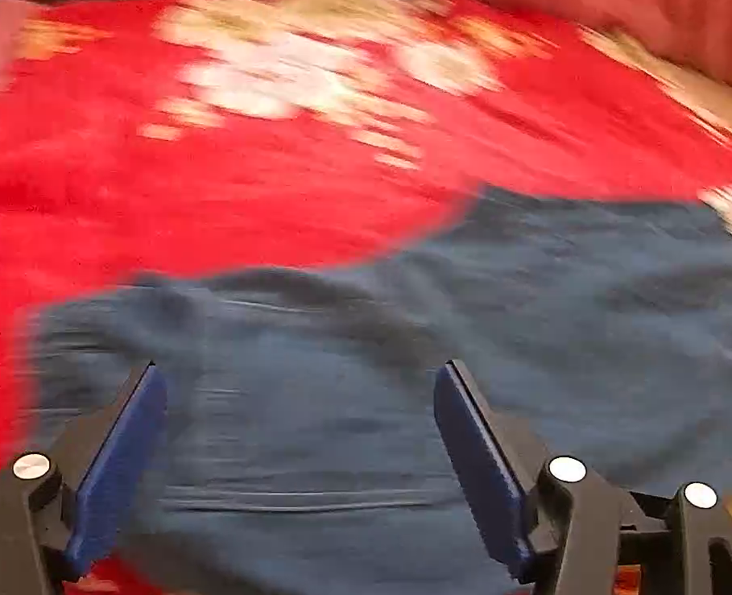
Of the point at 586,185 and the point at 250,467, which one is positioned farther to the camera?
the point at 586,185

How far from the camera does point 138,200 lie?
0.998 ft

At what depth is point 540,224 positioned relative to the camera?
0.312 m

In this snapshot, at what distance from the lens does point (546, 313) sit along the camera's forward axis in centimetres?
26.4

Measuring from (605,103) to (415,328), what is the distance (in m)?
0.412

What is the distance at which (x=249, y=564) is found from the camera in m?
0.146

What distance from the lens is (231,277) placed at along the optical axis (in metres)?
0.243

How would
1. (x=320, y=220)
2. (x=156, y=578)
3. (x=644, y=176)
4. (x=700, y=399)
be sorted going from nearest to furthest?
(x=156, y=578) < (x=700, y=399) < (x=320, y=220) < (x=644, y=176)

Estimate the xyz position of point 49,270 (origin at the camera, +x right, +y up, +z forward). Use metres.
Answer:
(-0.190, 0.013, 0.256)

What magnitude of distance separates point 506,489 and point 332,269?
198mm

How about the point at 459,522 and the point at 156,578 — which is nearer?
the point at 156,578

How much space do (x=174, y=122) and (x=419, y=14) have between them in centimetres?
37.7

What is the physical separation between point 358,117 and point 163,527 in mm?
339

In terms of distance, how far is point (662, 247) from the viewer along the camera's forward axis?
12.43 inches

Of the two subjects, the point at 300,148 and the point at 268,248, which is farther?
the point at 300,148

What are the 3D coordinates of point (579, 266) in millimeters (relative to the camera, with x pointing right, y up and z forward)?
(135, 16, 292)

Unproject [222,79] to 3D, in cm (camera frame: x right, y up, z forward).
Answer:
(-13.0, 20.2, 41.4)

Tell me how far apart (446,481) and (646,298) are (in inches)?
7.24

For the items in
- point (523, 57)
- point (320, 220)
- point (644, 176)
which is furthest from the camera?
point (523, 57)

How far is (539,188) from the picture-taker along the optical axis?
357 millimetres

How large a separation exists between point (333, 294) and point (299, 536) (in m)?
0.130

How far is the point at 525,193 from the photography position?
1.069 feet

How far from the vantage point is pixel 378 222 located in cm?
30.9
